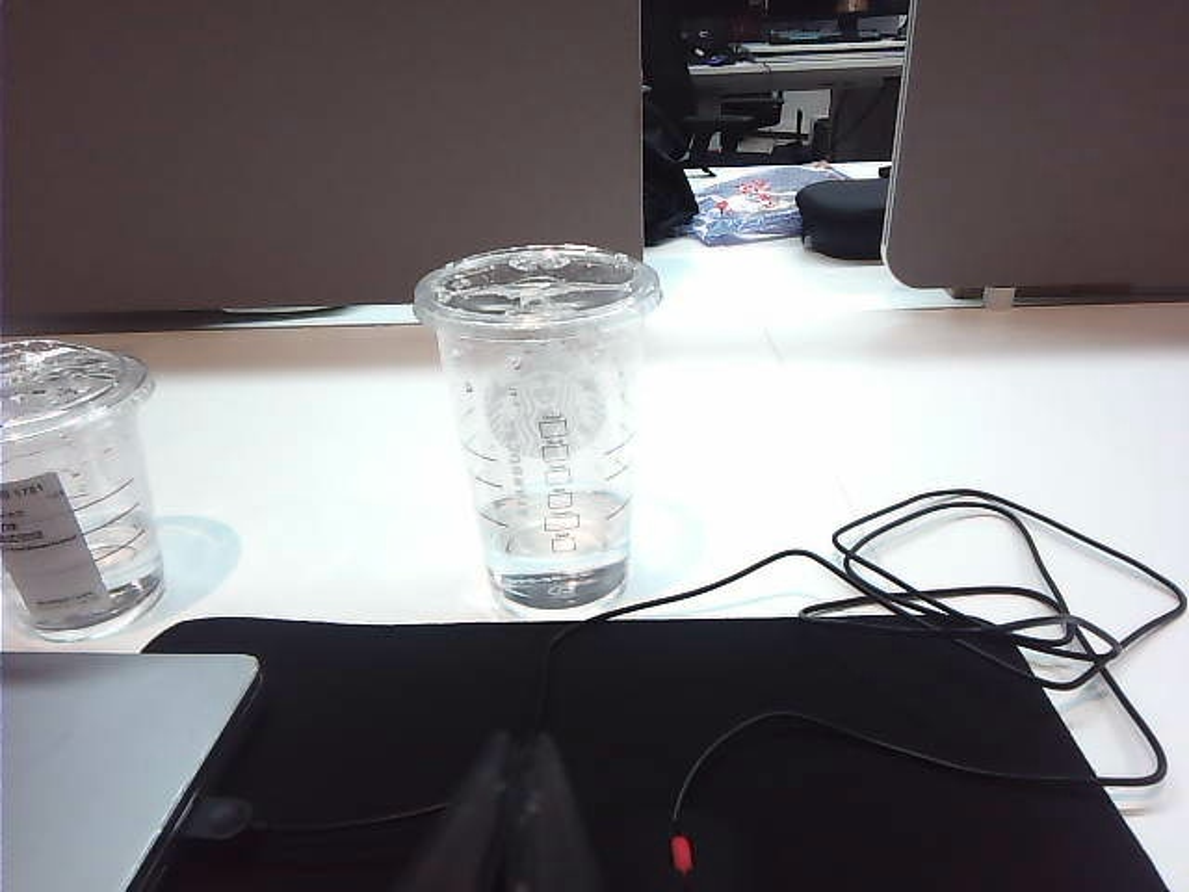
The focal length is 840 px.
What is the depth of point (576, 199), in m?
0.69
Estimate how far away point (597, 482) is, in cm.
34.0
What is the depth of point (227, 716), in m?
0.29
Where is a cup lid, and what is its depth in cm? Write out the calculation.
Position in the image: (534, 288)
Edges: (414, 298), (659, 284)
Size in pixels = sqrt((659 - 414)^2 + (298 - 284)^2) = 245 px
Physical size: about 9.3 cm
Distance = focal length * physical size / size in pixels = 840 * 9.3 / 245 = 31.9 cm
